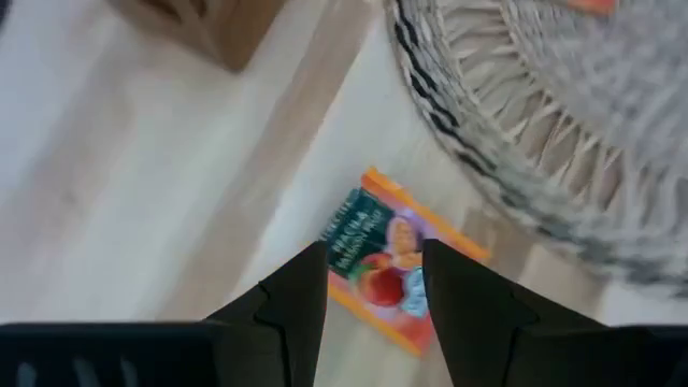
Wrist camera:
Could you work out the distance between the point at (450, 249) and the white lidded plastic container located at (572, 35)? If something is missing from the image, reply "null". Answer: null
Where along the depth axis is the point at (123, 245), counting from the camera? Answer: Maybe 18 centimeters.
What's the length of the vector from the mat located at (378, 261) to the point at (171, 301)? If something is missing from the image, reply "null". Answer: Approximately 11 centimeters.
